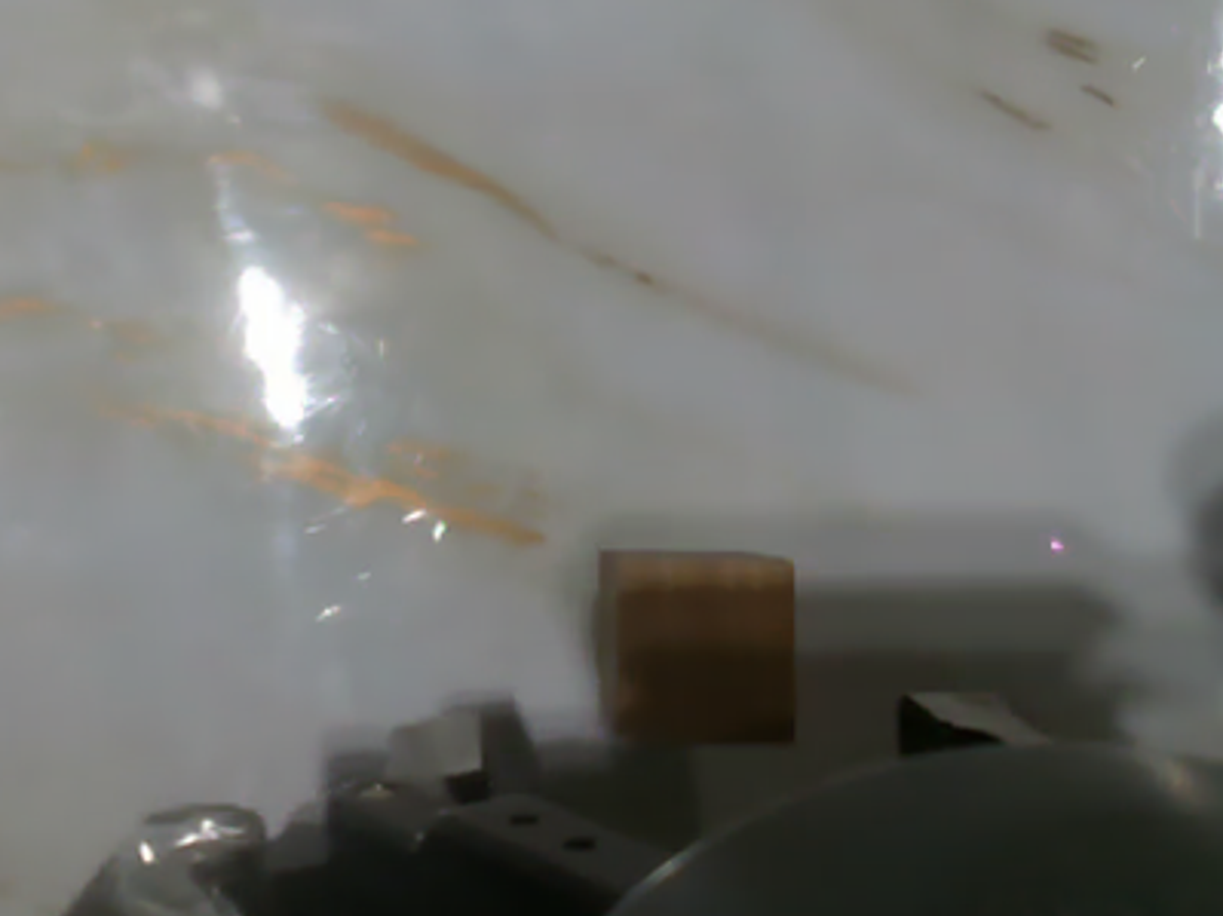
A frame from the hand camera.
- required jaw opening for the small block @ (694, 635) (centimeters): 3.1
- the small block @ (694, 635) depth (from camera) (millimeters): 229
